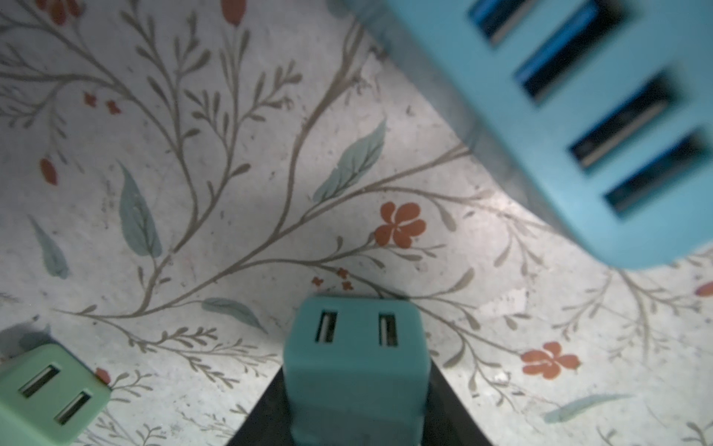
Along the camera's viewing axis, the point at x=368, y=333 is 0.074 meters out.
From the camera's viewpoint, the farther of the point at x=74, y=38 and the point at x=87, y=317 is the point at x=87, y=317.
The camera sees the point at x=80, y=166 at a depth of 0.080 meters.
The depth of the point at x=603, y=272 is 0.075 meters.
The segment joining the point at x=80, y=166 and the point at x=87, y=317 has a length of 0.069 meters.
